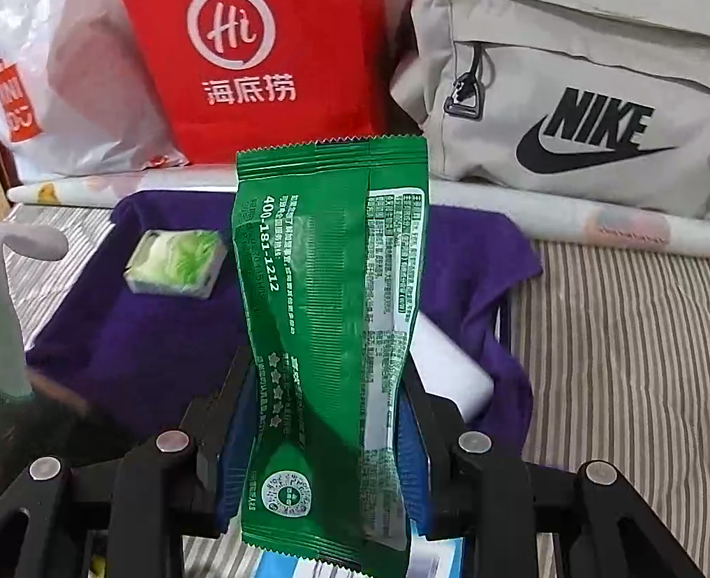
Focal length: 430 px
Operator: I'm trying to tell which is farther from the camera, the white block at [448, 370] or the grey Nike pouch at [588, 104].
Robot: The grey Nike pouch
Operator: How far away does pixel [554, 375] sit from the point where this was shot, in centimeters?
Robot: About 26.5 centimeters
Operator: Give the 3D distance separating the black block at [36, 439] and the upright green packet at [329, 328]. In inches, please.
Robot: About 8.6 inches
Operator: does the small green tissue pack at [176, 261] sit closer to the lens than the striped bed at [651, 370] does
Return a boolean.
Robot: False
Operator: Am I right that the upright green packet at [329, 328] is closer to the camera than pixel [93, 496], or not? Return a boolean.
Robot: False
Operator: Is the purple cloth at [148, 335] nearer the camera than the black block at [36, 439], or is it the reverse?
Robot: The black block
